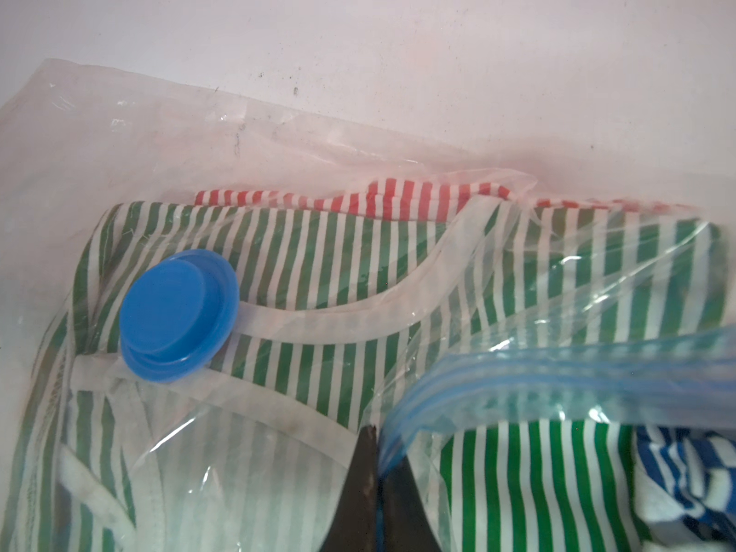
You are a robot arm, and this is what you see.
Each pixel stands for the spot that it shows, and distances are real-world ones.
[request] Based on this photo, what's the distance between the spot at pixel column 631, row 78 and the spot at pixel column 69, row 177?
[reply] 14.6 in
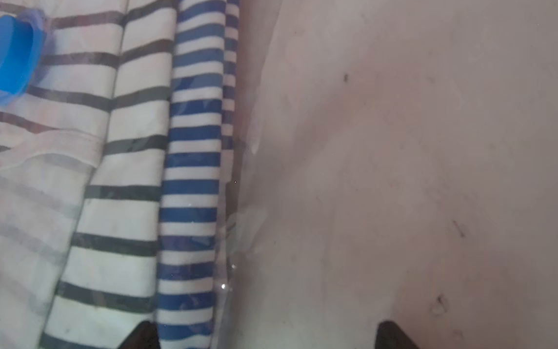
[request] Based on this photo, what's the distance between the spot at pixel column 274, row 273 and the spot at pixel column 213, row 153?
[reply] 1.9 in
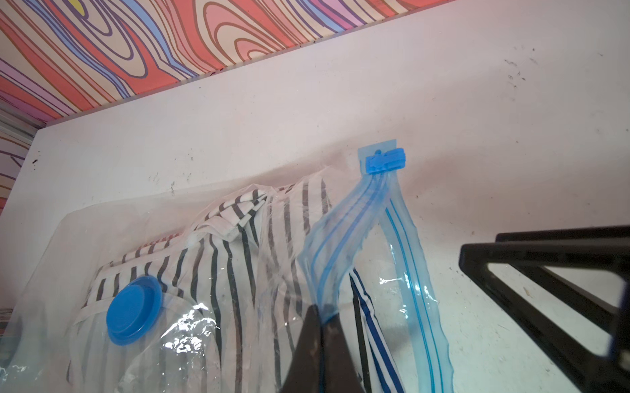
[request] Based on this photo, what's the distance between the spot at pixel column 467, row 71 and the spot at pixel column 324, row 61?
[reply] 8.2 in
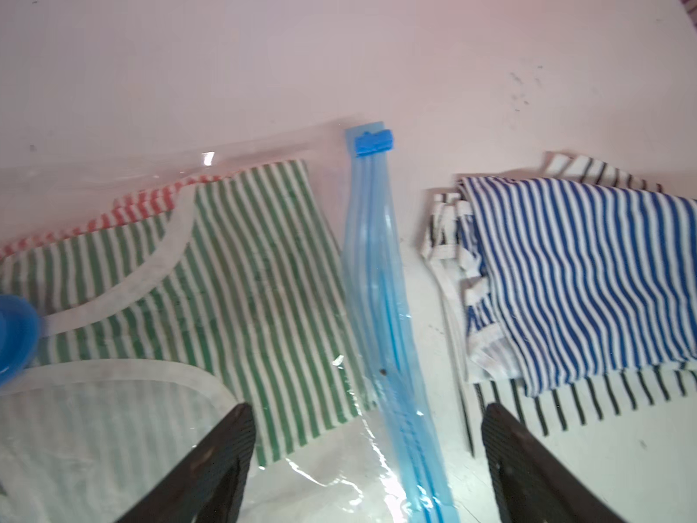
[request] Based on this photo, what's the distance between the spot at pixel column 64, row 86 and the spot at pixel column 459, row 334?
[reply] 15.7 in
